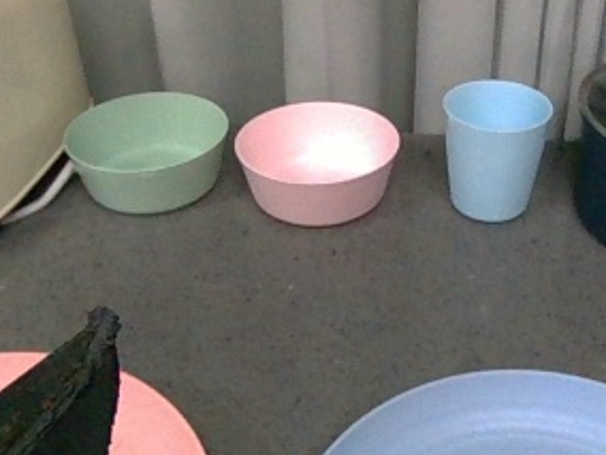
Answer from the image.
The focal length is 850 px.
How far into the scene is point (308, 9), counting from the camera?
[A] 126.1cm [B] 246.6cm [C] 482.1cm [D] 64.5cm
D
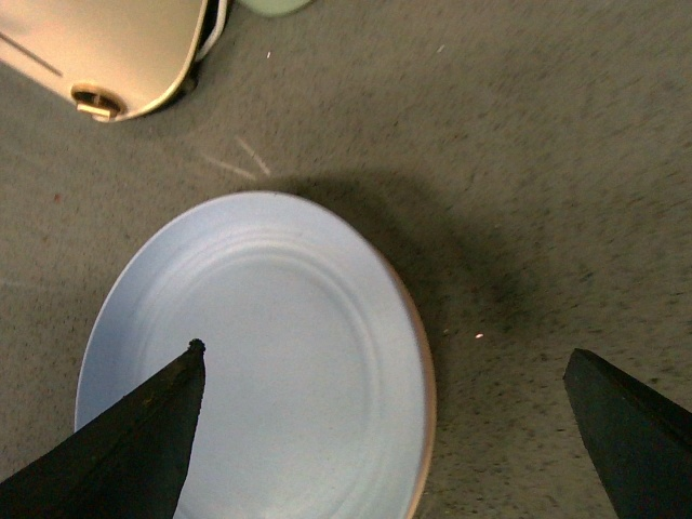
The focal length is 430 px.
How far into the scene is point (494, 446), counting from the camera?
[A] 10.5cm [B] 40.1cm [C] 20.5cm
C
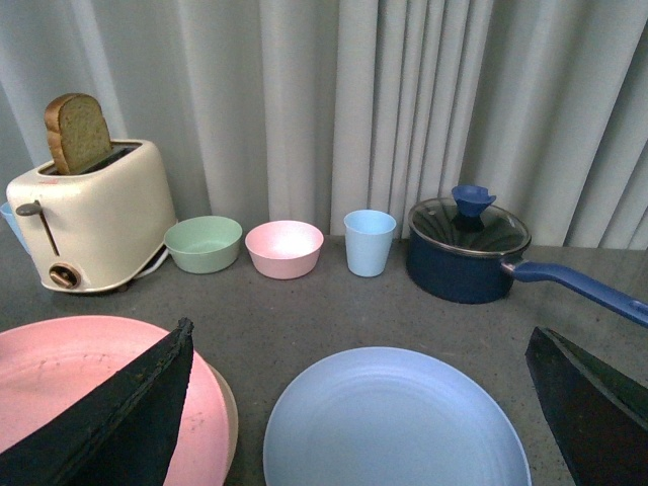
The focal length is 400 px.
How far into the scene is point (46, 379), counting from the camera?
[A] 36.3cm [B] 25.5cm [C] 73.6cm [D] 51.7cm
A
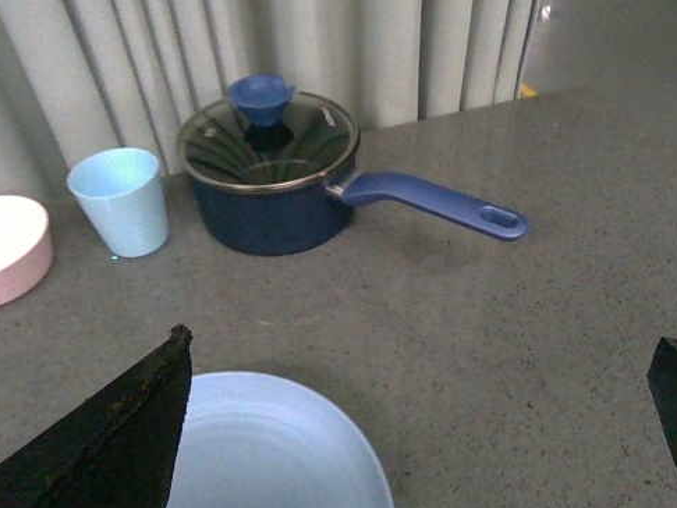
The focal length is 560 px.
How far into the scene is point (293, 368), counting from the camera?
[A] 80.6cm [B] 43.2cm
B
